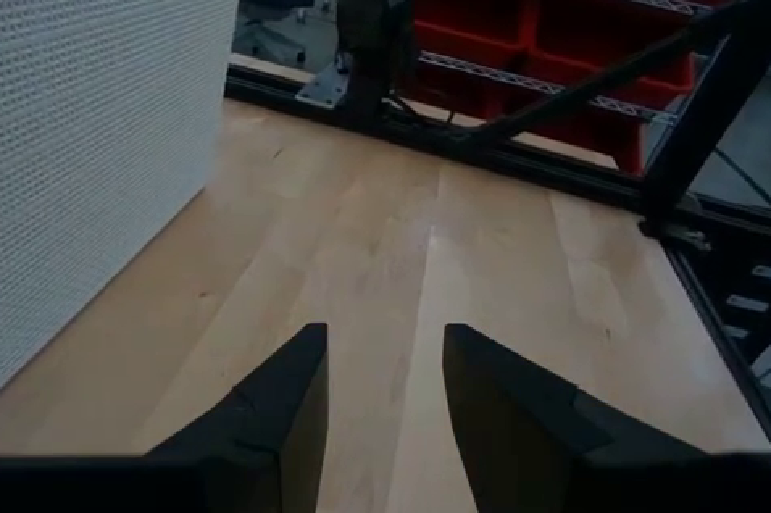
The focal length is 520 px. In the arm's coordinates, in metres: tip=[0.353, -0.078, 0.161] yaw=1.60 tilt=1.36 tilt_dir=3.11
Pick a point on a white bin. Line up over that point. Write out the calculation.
White bin: at (0, 192)
Spot straight below the gripper: below the picture
Error right in the picture ≈ -0.148 m
Error up in the picture ≈ 0.123 m
Picture right, in the arm's axes = (cos(yaw), sin(yaw)) = (cos(1.60), sin(1.60)) = (-0.029, 1.000)
Picture up, in the arm's axes = (-sin(yaw), cos(yaw)) = (-1.000, -0.029)
Move = error right × picture right + error up × picture up = -0.148 × (-0.029, 1.000) + 0.123 × (-1.000, -0.029) = (-0.119, -0.152) m
New position = tip + move = (0.353, -0.078) + (-0.119, -0.152) = (0.234, -0.230) m
Distance to move = √((-0.119)² + (-0.152)²) = 0.193 m
Lined up before moving (within 0.02 m)? 0.193 ≥ 0.02, so no
